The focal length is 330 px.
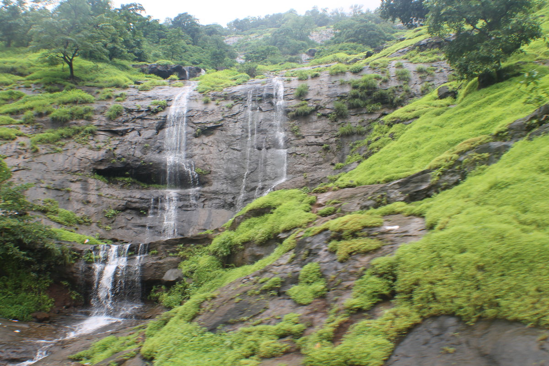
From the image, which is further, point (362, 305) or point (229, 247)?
point (229, 247)

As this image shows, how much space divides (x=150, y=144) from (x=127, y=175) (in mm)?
2559

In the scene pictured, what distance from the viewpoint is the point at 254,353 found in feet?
18.4

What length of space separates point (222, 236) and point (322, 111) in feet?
42.6

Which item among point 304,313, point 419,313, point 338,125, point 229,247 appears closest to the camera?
point 419,313

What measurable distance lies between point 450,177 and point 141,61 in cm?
3725

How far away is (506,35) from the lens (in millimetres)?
12367

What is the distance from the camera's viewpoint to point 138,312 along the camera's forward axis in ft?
40.6

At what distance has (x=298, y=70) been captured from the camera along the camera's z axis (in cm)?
3022

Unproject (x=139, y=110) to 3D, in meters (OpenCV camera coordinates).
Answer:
(-9.66, -5.17, 23.70)

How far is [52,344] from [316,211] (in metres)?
8.94

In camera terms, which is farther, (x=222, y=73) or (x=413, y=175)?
(x=222, y=73)

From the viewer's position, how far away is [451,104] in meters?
14.9

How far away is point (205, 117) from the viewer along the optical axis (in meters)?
23.6

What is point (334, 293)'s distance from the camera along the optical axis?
6184 millimetres

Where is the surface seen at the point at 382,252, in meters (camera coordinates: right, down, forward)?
(2.09, 1.36, 6.42)

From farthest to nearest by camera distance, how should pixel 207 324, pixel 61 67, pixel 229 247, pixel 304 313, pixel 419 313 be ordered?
pixel 61 67, pixel 229 247, pixel 207 324, pixel 304 313, pixel 419 313

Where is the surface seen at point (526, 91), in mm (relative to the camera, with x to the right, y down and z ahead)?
(8244, -2997, 10797)

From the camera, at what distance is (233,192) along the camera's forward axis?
20062 mm

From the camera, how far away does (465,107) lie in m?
12.8

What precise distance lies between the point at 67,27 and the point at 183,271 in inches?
930

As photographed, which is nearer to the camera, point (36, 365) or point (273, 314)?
point (273, 314)

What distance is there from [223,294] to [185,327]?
1.23m
